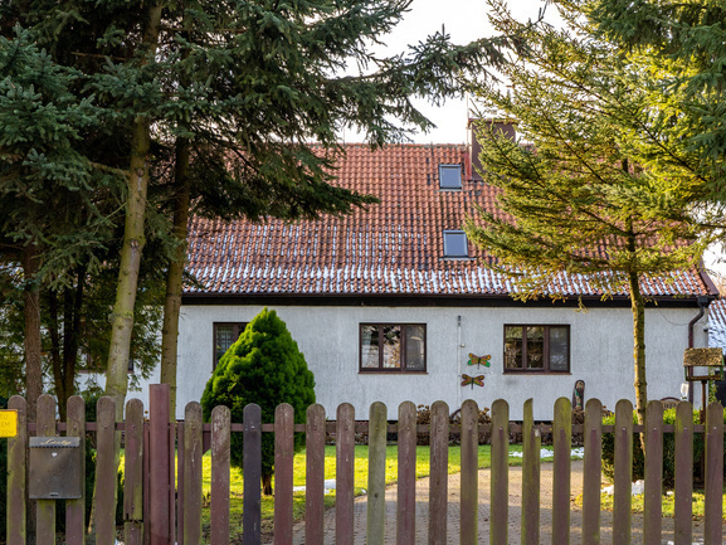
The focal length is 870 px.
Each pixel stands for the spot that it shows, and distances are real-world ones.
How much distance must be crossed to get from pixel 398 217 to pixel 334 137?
1487 centimetres

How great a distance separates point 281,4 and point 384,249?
1506cm

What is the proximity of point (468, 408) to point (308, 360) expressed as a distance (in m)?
16.0

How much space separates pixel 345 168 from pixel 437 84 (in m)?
16.2

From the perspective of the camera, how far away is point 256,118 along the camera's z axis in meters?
7.88

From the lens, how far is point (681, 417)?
5.08 m

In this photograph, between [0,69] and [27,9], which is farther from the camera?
[27,9]

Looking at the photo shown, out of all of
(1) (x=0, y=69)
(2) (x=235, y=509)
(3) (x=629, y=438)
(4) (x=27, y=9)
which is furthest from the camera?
(2) (x=235, y=509)

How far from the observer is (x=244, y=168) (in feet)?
29.3

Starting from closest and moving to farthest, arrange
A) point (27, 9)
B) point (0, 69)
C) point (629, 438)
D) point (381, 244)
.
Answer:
1. point (629, 438)
2. point (0, 69)
3. point (27, 9)
4. point (381, 244)

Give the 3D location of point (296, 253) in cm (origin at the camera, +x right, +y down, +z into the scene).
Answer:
(-165, -47, 2187)

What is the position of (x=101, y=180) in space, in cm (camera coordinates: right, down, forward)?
(-218, -77, 748)

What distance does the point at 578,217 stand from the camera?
38.1ft

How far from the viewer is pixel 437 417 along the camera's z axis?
203 inches

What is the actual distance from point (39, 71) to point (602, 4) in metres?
4.33

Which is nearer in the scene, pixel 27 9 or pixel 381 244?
pixel 27 9

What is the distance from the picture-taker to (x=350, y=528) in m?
5.13

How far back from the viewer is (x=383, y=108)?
8.09 metres

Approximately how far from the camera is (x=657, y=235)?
1216cm

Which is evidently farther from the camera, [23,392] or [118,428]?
[23,392]

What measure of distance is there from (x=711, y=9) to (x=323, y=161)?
142 inches

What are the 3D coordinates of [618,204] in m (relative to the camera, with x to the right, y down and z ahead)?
(3.04, -0.81, 10.14)

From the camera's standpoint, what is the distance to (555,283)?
67.2 ft
